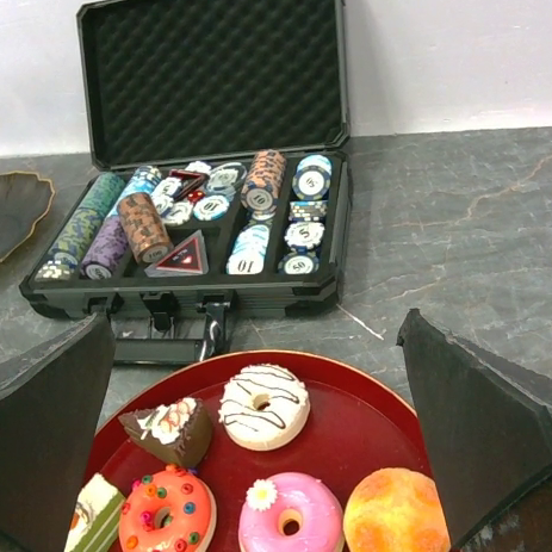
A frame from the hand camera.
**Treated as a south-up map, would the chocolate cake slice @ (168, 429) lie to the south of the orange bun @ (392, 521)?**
yes

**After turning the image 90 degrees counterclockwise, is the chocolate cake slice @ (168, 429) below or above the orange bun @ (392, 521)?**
below

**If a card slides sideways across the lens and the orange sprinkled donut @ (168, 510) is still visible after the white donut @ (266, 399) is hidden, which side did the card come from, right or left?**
right

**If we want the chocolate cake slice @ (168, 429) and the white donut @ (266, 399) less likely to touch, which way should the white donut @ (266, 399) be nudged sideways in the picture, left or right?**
right

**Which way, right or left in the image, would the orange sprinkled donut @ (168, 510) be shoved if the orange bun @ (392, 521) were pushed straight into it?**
left

